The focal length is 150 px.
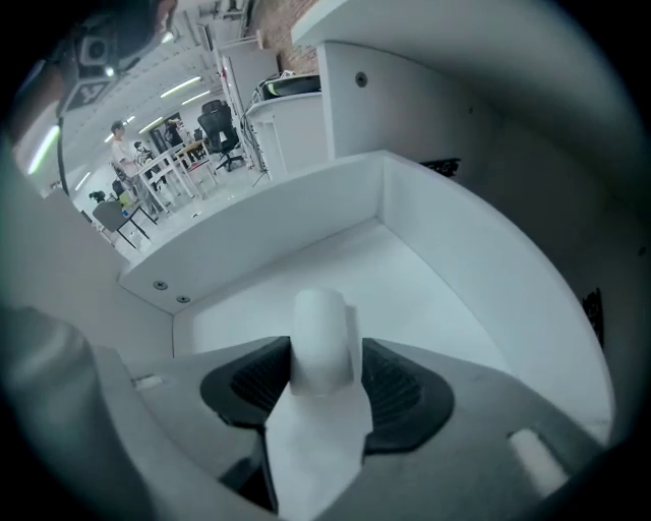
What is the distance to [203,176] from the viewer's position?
1.679 meters

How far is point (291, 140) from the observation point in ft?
1.791

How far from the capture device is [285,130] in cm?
50.7

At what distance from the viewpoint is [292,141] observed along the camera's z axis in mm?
549

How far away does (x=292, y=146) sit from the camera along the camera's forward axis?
1.849 feet

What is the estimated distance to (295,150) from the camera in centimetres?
58.1

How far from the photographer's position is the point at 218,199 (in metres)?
1.536

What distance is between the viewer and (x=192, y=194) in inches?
62.88

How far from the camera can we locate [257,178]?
168.9 centimetres
